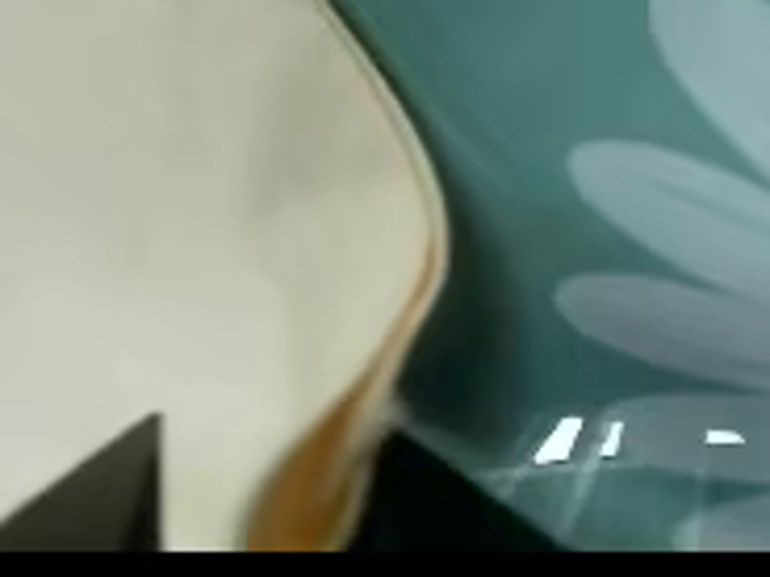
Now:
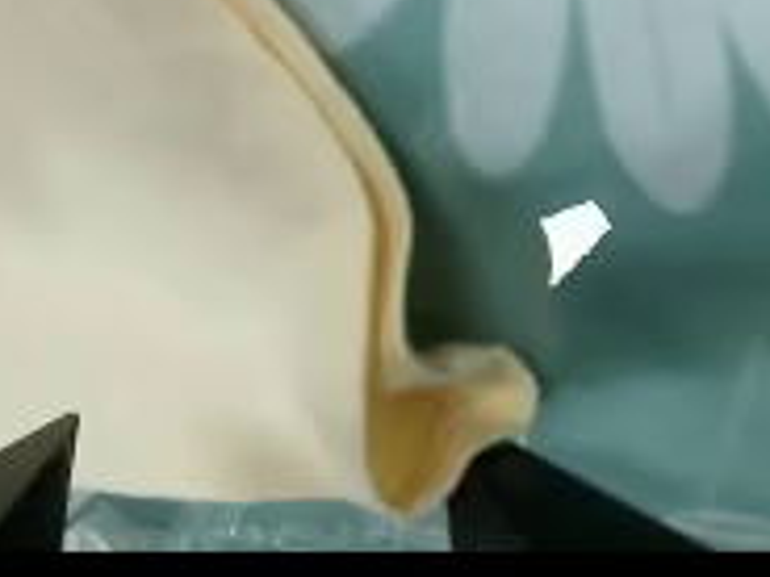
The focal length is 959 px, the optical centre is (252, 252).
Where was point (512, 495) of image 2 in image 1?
on the gripper
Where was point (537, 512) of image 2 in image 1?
on the gripper
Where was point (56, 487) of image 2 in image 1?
on the gripper
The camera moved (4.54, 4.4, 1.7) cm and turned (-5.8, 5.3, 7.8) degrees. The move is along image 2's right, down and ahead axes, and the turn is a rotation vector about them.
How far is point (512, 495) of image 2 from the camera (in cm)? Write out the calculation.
Same point in image 1: it moves with the camera, so can't triangulate
Depth ~ 15.8 cm
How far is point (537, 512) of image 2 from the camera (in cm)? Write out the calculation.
Same point in image 1: it moves with the camera, so can't triangulate
Depth ~ 14.9 cm
